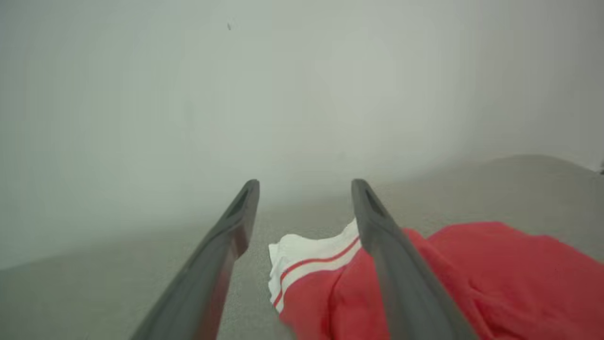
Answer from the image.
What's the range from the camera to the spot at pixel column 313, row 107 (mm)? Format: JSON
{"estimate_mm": 419}
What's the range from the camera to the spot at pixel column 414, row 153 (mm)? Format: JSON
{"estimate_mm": 533}
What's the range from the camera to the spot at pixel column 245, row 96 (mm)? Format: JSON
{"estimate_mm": 379}
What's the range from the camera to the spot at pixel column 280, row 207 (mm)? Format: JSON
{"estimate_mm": 499}
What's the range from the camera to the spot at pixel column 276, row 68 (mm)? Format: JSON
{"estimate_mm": 373}
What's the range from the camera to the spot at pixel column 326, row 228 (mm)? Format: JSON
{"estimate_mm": 296}
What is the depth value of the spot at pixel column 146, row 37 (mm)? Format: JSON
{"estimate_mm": 307}
